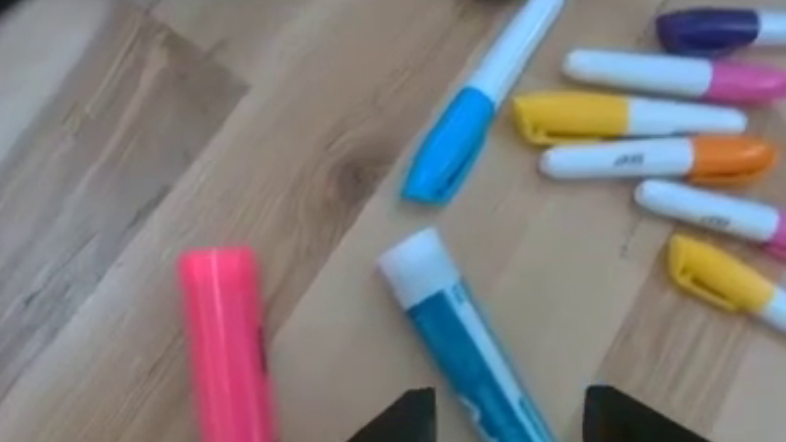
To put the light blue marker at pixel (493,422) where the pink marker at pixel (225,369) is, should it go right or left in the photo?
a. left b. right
a
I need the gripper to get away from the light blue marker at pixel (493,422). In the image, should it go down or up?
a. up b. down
a
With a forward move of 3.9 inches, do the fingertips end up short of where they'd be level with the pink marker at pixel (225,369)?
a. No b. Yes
a
